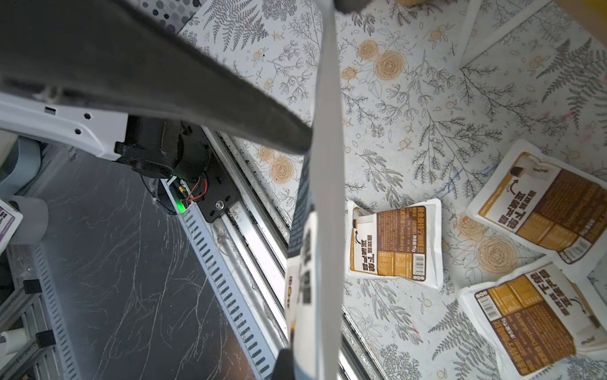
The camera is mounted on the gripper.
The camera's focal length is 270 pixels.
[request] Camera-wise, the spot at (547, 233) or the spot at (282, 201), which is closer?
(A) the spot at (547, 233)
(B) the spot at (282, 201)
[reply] A
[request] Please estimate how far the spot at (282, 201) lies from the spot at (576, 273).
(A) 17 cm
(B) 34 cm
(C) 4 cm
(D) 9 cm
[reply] B
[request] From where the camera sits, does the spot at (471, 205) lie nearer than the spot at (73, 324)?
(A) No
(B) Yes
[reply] B
